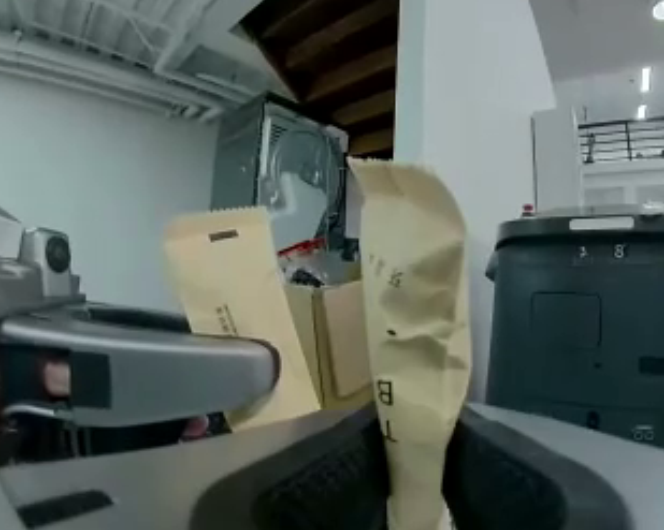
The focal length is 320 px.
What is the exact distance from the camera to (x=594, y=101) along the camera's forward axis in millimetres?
3916

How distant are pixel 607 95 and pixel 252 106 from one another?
5.772 m

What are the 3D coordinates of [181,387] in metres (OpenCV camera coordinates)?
(-0.056, 0.045, 0.117)

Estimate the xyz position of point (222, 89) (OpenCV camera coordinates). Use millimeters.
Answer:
(-970, -1435, 2535)

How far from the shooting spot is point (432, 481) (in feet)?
0.275

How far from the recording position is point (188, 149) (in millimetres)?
3180

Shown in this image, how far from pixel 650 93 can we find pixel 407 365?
6559mm

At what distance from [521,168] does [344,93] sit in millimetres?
1303

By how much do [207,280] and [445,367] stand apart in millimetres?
105

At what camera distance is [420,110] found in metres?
0.763

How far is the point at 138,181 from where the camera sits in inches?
115.46

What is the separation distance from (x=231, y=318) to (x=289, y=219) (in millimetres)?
1422

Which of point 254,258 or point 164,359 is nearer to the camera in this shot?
point 164,359

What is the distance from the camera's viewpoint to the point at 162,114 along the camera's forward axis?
297.1 centimetres

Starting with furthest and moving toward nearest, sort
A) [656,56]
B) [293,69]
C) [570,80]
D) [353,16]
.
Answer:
[570,80] → [656,56] → [293,69] → [353,16]

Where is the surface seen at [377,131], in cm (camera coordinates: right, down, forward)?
(30.7, -98.9, 227.8)

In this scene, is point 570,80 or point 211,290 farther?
point 570,80

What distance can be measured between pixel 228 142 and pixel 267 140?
12.52 inches

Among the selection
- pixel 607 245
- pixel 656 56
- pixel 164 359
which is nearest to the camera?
pixel 164 359

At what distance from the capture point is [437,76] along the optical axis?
79.8cm

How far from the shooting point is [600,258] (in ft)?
1.722

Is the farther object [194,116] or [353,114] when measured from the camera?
[194,116]

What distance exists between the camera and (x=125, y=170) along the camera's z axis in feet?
9.362
